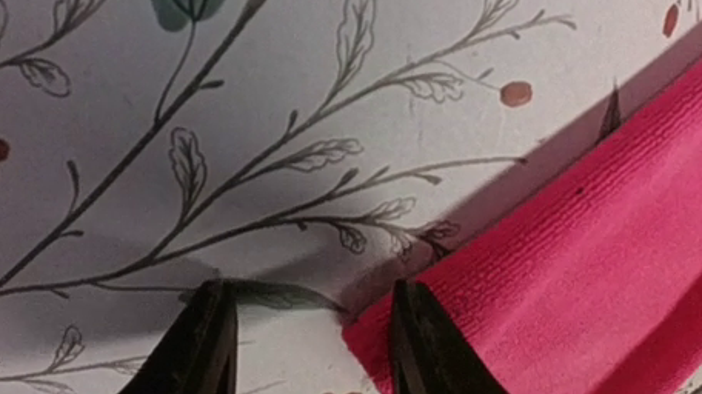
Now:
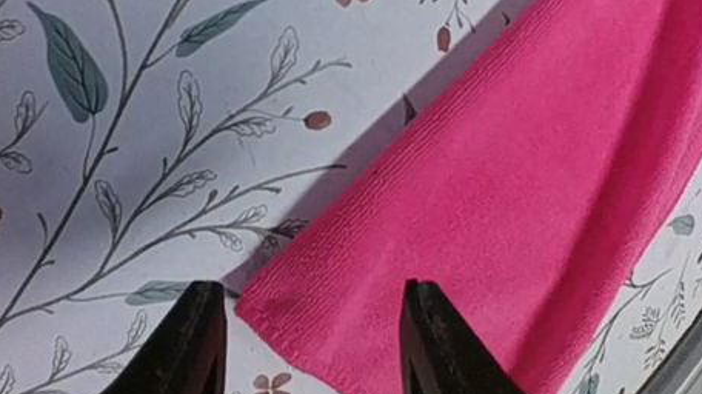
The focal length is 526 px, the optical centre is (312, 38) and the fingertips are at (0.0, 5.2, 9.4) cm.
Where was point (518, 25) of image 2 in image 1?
out of view
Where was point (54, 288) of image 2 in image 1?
[76, 267]
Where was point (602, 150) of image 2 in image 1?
out of view
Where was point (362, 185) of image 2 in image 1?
[561, 204]
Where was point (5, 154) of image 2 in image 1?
[28, 61]
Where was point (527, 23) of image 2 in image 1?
out of view
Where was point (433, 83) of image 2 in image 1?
[650, 80]
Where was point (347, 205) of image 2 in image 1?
[536, 228]
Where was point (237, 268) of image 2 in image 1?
[352, 276]
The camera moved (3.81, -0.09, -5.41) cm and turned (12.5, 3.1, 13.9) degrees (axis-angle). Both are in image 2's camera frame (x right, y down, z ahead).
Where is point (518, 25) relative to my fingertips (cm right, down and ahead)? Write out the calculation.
Match in image 1: out of view, so can't triangulate
Depth: about 16.9 cm
Right of the camera: about 7.0 cm
Down from the camera: about -0.5 cm
From the fingertips = (right, down, depth) - fingertips = (7.0, -0.5, 16.9) - (0.0, 5.2, 9.4) = (7.0, -5.7, 7.5) cm
Is that point where the fingertips would close? no
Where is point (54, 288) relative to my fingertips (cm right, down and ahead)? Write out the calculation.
Match in image 1: (76, 267)
Lens distortion: large, but it mostly cancels out here
Corrected for the turn = (76, 267) rotated by (-12.5, -3.1, -13.9) degrees = (92, 495)
Parallax in y = 495 - 288 = 207 px
Pixels from centre = 495 - 38 = 457 px
Depth = (focal length * move down - pixels from centre * move ahead) / parallax = (526 * (-0.09) - 457 * (-5.41)) / 207 = (-47.34 - (-2472.37)) / 207 = 2425.03 / 207 = 11.7 cm
Right of the camera: about -6.8 cm
Down from the camera: about 6.6 cm
From the fingertips = (right, down, depth) - fingertips = (-6.8, 6.6, 11.7) - (0.0, 5.2, 9.4) = (-6.8, 1.4, 2.3) cm
Is that point where the fingertips would close? no
